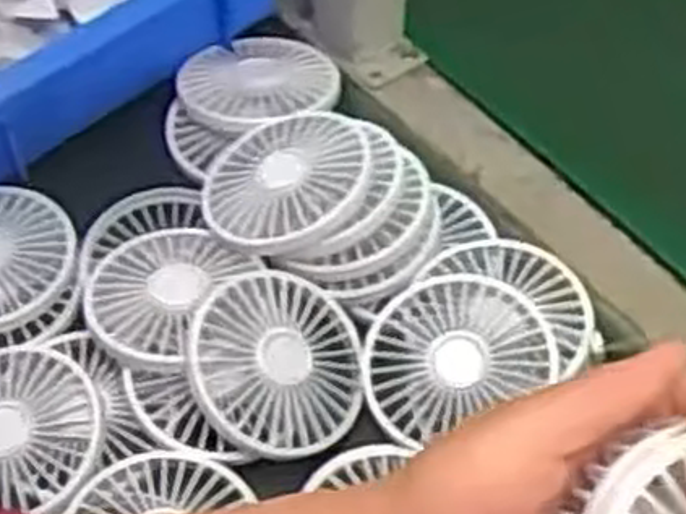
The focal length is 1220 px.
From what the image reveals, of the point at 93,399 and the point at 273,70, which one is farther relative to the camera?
the point at 273,70

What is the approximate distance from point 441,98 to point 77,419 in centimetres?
28.0

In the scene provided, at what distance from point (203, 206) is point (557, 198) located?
0.188 m

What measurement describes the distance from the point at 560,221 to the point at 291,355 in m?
0.175

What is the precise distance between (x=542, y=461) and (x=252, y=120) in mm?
334

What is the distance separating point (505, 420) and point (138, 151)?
1.175ft

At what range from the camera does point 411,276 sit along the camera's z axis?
1.978ft

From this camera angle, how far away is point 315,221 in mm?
598

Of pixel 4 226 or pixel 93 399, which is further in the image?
pixel 4 226

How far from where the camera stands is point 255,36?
2.357ft

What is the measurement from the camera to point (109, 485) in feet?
1.782

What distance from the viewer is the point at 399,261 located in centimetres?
60.4

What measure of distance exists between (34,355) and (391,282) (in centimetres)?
17.7

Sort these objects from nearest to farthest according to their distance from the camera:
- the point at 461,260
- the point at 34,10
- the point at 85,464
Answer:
the point at 85,464
the point at 461,260
the point at 34,10

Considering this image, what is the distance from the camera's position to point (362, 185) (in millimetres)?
599

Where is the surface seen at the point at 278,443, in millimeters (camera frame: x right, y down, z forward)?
(-30, 87, 567)

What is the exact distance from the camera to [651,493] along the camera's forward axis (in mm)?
373

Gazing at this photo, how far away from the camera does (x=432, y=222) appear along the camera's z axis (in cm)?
61.5

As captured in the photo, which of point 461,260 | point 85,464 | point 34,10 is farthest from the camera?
point 34,10

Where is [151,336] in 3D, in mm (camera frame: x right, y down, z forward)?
(-91, 38, 576)

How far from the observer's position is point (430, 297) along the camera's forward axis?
58.7cm

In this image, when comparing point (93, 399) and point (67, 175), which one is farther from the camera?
point (67, 175)

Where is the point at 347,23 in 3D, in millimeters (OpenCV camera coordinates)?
(3, -147, 768)
